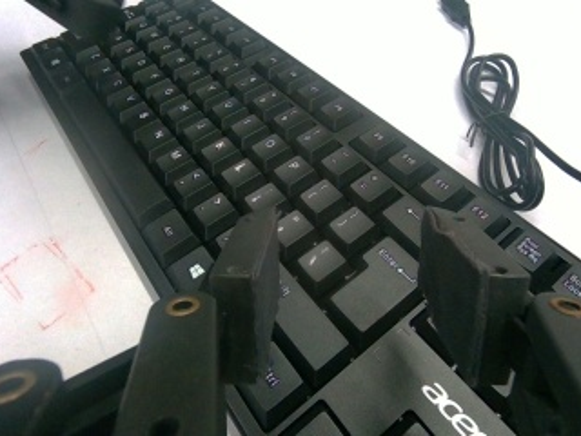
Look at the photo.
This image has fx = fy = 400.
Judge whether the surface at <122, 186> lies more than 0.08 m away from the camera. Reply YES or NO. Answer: YES
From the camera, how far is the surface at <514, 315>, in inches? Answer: 2.8 in
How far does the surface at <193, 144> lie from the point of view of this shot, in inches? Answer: 7.5 in
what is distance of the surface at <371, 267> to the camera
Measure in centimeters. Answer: 14.1 cm
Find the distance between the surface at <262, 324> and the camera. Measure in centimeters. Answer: 7.9 cm
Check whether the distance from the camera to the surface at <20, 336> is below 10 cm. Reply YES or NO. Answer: NO
